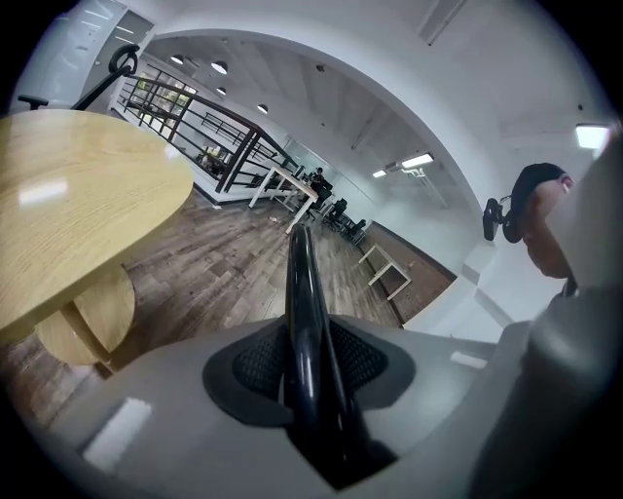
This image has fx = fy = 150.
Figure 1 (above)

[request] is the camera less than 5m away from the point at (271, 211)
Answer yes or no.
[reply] yes
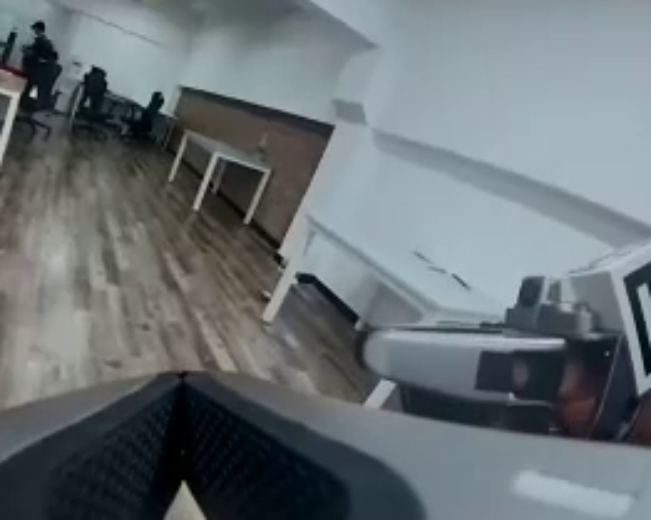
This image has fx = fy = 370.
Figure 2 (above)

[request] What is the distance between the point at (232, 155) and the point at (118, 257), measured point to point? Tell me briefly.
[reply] It comes to 2.20m.
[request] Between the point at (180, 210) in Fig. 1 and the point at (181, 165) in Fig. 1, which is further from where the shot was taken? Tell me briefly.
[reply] The point at (181, 165) in Fig. 1 sits farther back.
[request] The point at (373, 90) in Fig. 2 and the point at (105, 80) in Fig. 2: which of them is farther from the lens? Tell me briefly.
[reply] Farther: the point at (105, 80) in Fig. 2
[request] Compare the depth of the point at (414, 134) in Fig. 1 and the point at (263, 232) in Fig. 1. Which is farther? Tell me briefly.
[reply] That's the point at (414, 134) in Fig. 1.
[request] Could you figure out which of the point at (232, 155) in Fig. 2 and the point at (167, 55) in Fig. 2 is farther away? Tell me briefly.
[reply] The point at (167, 55) in Fig. 2 sits farther back.
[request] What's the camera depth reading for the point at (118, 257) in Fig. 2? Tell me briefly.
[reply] Roughly 2.13m.
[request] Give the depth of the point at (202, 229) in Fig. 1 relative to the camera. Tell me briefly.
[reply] Around 1.12m.
